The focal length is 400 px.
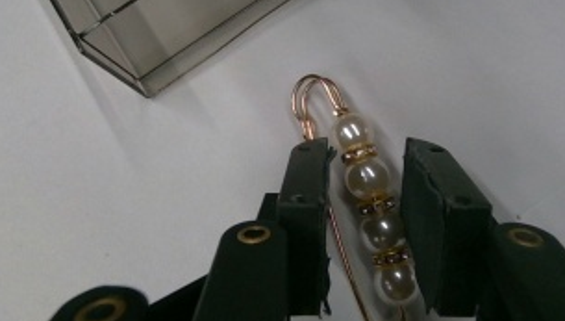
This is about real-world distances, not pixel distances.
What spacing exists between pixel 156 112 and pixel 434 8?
3.59 inches

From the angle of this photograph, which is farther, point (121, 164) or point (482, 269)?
point (121, 164)

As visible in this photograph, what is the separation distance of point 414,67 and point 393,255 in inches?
2.29

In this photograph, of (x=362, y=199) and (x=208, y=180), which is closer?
(x=362, y=199)

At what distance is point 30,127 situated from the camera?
0.424 feet

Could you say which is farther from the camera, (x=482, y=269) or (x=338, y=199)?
(x=338, y=199)

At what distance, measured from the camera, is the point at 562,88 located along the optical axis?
0.108 metres

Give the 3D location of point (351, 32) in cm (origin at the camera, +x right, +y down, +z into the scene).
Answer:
(2.1, -4.0, 12.2)

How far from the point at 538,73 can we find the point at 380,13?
1.98 inches

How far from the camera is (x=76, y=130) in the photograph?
0.127 m

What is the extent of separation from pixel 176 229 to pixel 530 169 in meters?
0.098

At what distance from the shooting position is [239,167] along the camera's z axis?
11.7 centimetres

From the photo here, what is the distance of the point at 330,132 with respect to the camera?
0.110 metres

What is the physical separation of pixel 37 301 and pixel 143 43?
0.075 metres

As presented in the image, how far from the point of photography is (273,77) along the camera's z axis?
12.2 centimetres

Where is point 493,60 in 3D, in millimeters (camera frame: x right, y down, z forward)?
(63, -30, 113)

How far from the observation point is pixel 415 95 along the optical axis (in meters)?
0.114

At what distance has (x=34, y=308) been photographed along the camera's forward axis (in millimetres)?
116

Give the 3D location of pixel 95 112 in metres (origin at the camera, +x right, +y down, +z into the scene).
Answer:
(-0.056, -0.015, 0.127)

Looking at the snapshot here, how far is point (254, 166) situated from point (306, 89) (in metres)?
0.027

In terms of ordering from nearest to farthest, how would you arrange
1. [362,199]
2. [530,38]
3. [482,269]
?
[482,269] < [362,199] < [530,38]

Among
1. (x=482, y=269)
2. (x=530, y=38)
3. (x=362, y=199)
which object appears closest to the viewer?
(x=482, y=269)

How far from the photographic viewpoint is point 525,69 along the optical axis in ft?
0.364
